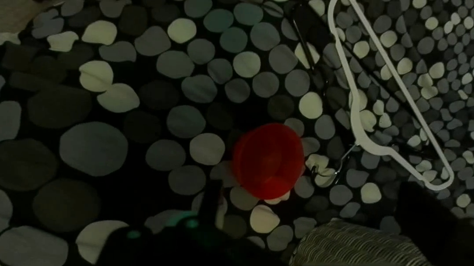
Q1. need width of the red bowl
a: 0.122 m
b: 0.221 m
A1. a

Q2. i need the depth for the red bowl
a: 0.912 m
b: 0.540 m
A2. b

